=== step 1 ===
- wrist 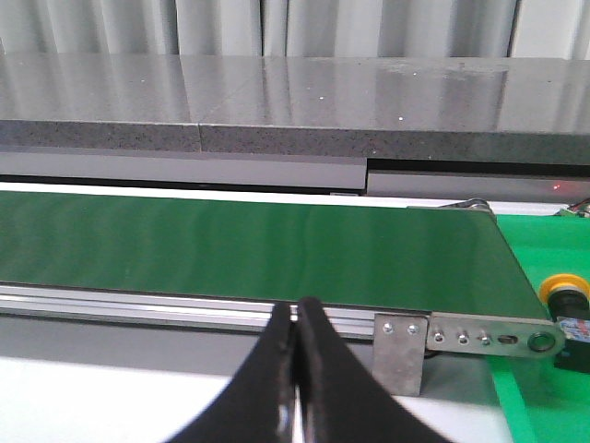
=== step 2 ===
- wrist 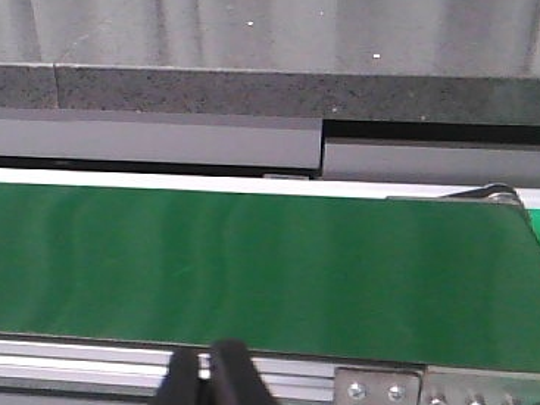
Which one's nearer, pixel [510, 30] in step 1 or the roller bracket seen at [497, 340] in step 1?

The roller bracket seen at [497, 340] in step 1

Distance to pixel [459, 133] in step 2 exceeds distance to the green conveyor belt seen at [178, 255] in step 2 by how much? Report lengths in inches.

9.8 inches

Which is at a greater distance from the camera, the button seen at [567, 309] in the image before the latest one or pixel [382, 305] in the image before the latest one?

The button seen at [567, 309] in the image before the latest one

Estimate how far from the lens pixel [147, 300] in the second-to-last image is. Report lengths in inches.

12.4 inches

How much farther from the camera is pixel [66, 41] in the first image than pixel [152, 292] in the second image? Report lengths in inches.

35.8 inches

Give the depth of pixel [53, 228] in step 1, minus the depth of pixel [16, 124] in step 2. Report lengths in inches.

-8.3 inches

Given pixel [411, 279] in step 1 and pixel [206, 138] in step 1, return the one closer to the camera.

Pixel [411, 279] in step 1

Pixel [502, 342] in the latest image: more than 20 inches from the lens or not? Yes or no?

No

